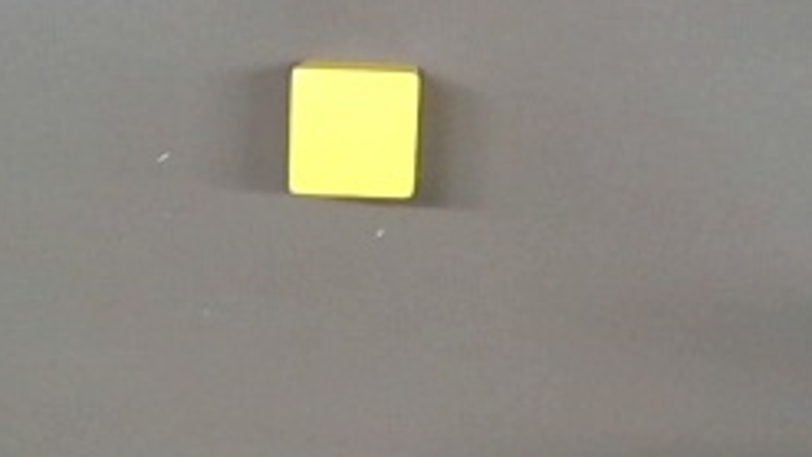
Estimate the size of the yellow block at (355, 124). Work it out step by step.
True span: about 5.2 cm
Edge pixels: (355, 64), (355, 195)
Span in the image = 195 - 64 = 131 px
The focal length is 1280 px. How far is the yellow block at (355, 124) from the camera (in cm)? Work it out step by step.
Depth = focal length * true span / span in the image = 1280 * 5.2 / 131 = 50.8 cm
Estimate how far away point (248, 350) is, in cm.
57.2
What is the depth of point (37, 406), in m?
0.580
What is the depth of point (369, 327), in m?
0.569
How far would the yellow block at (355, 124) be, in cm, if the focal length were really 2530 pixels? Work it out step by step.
Depth = focal length * true span / span in the image = 2530 * 5.2 / 131 = 100.4 cm
